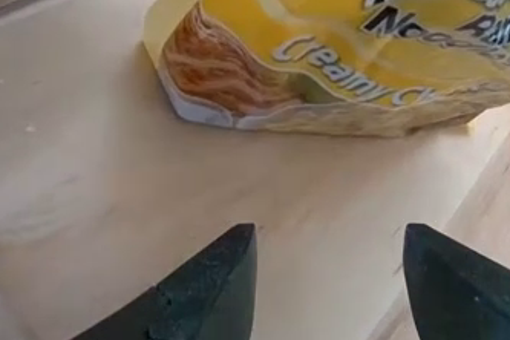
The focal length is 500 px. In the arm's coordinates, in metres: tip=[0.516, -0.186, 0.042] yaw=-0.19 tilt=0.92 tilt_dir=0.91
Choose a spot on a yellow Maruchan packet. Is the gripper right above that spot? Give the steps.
Yellow Maruchan packet: pixel (382, 2)
Where the gripper would land: (253, 276)
Gap right in the image ≈ -0.014 m, ignoring height (the point only appears right of the landing spot because of the viewpoint)
Gap up in the image ≈ 0.034 m
Image right, in the arm's axes = (cos(yaw), sin(yaw)) = (cos(-0.19), sin(-0.19)) = (0.982, -0.189)
Image up, in the arm's axes = (-sin(yaw), cos(yaw)) = (0.189, 0.982)
Move = gap right × image right + gap up × image up = -0.014 × (0.982, -0.189) + 0.034 × (0.189, 0.982) = (-0.007, 0.036) m
Target = tip + move = (0.516, -0.186) + (-0.007, 0.036) = (0.509, -0.150) m
Length of the move = √((-0.007)² + 0.036²) = 0.037 m
Lined up (within 0.02 m)? 0.037 ≥ 0.02, so no
